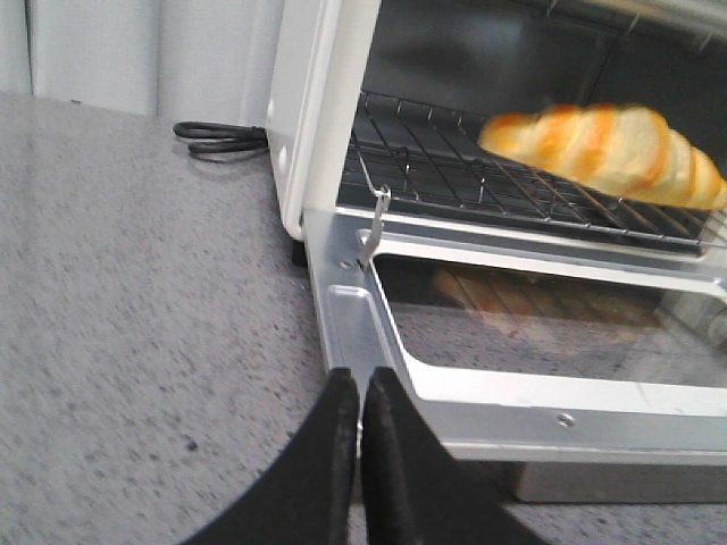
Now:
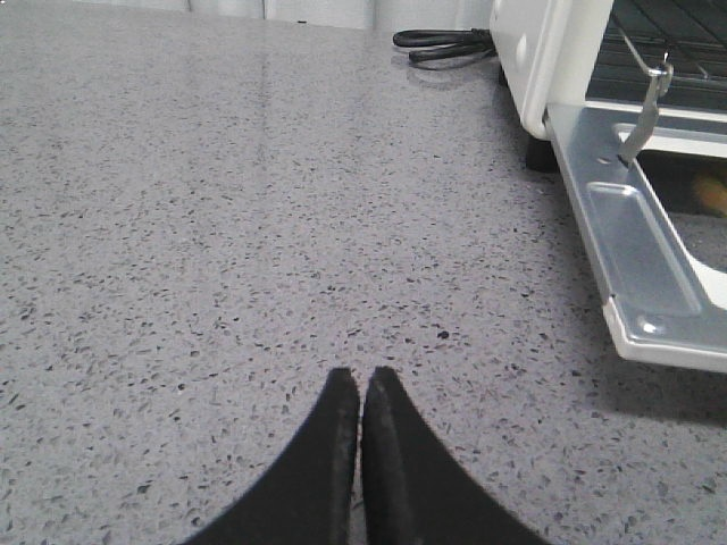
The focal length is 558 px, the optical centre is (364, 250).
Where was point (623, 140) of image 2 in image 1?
[363, 244]
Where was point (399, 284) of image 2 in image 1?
[150, 394]
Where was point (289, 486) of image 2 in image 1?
on the gripper
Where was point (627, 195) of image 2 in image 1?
[360, 297]
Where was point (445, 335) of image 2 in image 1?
[193, 446]
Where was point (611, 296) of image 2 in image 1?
hidden
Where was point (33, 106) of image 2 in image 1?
out of view
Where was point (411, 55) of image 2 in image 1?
[192, 146]
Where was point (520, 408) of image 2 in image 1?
hidden
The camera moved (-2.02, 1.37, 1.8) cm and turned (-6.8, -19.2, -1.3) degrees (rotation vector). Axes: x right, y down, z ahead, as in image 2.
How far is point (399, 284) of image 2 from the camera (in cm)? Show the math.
Same point in image 1: (150, 394)
Lens distortion: small
Without the rotation = (150, 394) rotated by (6.8, 19.2, 1.3) degrees = (347, 315)
Parallax in x = 347 − 399 = -52 px
Pixels from centre = 347 − 364 = -17 px
Depth = (focal length × move right − pixels from centre × move ahead) / parallax = (558 × (-2.02) − (-17) × 1.8) / (-52) = (-1127.16 − (-30.6)) / (-52) = -1096.56 / (-52) = 21.1 cm
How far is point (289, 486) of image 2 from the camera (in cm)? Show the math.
Same point in image 1: it moves with the camera, so can't triangulate
Depth ≈ 7.1 cm
